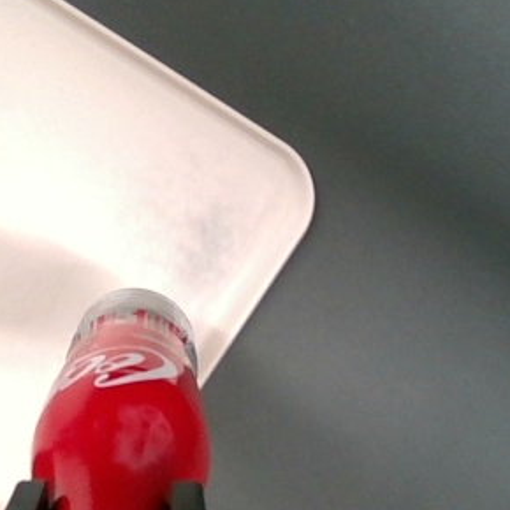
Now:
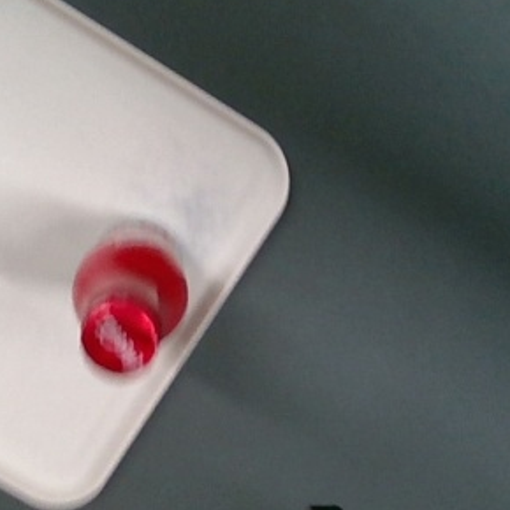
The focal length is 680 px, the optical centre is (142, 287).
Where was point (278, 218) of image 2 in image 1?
[302, 237]
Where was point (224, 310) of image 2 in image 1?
[243, 334]
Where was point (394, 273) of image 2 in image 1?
[427, 297]
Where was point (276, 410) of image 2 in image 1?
[298, 443]
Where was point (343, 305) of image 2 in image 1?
[371, 330]
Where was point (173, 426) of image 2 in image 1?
hidden
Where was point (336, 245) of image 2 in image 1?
[364, 266]
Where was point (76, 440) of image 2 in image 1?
hidden
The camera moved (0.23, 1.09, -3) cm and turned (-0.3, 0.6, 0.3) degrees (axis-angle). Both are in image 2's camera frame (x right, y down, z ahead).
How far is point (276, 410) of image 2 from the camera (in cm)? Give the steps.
Same point in image 1: (298, 443)
Lens distortion: small
Corrected for the turn = (298, 443) rotated by (0.3, -0.6, -0.3) degrees = (291, 438)
Disparity in y = 438 − 410 = 28 px
Pixels from centre = 438 − 287 = 151 px
Depth = (focal length × move down − pixels from centre × move ahead) ÷ disparity = (680 × 1.09 − 151 × (-3)) ÷ 28 = (741.2 − (-453)) ÷ 28 = 1194.2 ÷ 28 = 42.6 cm
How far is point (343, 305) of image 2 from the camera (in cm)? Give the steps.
Same point in image 1: (371, 330)
Lens distortion: small
Corrected for the turn = (371, 330) rotated by (0.3, -0.6, -0.3) degrees = (363, 325)
Disparity in x = 363 − 343 = 20 px
Pixels from centre = 363 − 142 = 221 px
Depth = (focal length × move right − pixels from centre × move ahead) ÷ disparity = (680 × 0.23 − 221 × (-3)) ÷ 20 = (156.4 − (-663)) ÷ 20 = 819.4 ÷ 20 = 41.0 cm
